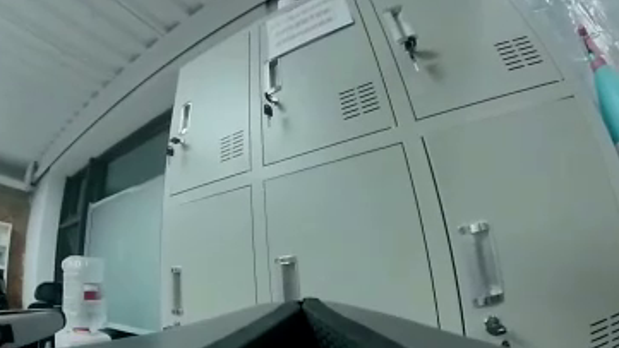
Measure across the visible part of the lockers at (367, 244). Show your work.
Real size: about 19.7 cm
Edges: (298, 258), (423, 233)
Size in the image = sqrt((423 - 298)^2 + (258 - 233)^2) = 127 px
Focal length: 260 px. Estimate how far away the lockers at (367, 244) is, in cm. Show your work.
Depth = focal length * real size / size in the image = 260 * 19.7 / 127 = 40.3 cm
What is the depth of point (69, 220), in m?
2.567
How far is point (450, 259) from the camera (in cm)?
31.3
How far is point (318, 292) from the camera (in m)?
0.383
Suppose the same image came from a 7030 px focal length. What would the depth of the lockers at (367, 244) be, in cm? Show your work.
Depth = focal length * real size / size in the image = 7030 * 19.7 / 127 = 1090.5 cm
